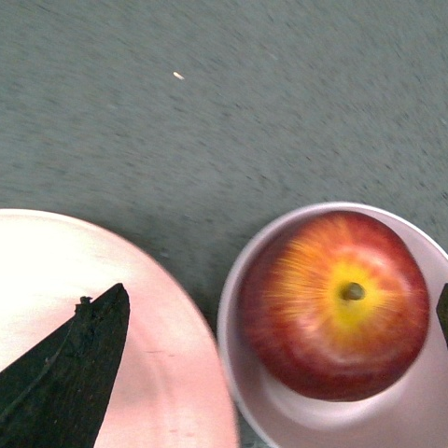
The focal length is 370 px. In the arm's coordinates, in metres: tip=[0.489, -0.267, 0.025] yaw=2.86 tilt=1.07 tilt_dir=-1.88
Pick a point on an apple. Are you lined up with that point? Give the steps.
Apple: at (334, 296)
Where the gripper would land if lowered vertically: (261, 342)
Gap right in the picture ≈ 0.025 m
Gap up in the picture ≈ 0.014 m
Picture right, in the arm's axes = (cos(yaw), sin(yaw)) = (cos(2.86), sin(2.86)) = (-0.961, 0.278)
Picture up, in the arm's axes = (-sin(yaw), cos(yaw)) = (-0.278, -0.961)
Move = gap right × picture right + gap up × picture up = 0.025 × (-0.961, 0.278) + 0.014 × (-0.278, -0.961) = (-0.028, -0.007) m
New position = tip + move = (0.489, -0.267) + (-0.028, -0.007) = (0.461, -0.274) m
Distance to move = √((-0.028)² + (-0.007)²) = 0.029 m
Lined up (within 0.02 m)? 0.029 ≥ 0.02, so no
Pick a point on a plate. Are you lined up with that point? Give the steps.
Plate: at (21, 266)
Where the gripper would land if lowered vertically: (261, 342)
Gap right in the picture ≈ -0.119 m
Gap up in the picture ≈ 0.044 m
Picture right, in the arm's axes = (cos(yaw), sin(yaw)) = (cos(2.86), sin(2.86)) = (-0.961, 0.278)
Picture up, in the arm's axes = (-sin(yaw), cos(yaw)) = (-0.278, -0.961)
Move = gap right × picture right + gap up × picture up = -0.119 × (-0.961, 0.278) + 0.044 × (-0.278, -0.961) = (0.102, -0.075) m
New position = tip + move = (0.489, -0.267) + (0.102, -0.075) = (0.591, -0.342) m
Distance to move = √(0.102² + (-0.075)²) = 0.127 m
Lined up (within 0.02 m)? 0.127 ≥ 0.02, so no
